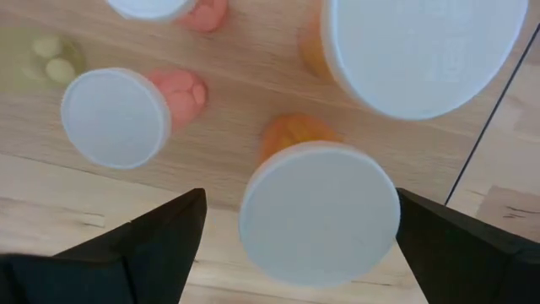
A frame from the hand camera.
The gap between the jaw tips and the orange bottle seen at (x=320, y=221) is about 1.0 inches.
